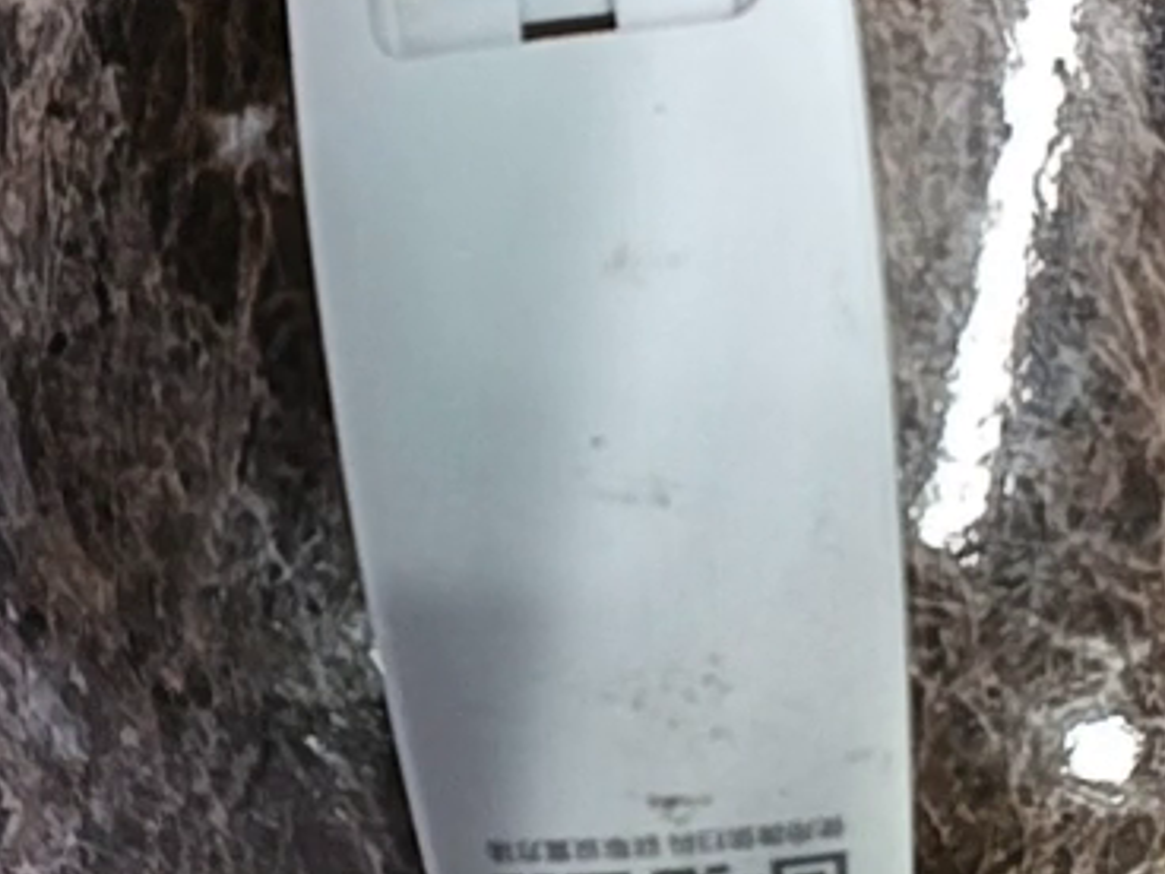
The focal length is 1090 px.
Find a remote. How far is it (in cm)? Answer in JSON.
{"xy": [631, 489], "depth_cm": 6.6}
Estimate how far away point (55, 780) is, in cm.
9.4
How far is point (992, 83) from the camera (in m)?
0.083
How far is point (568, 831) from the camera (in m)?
0.069
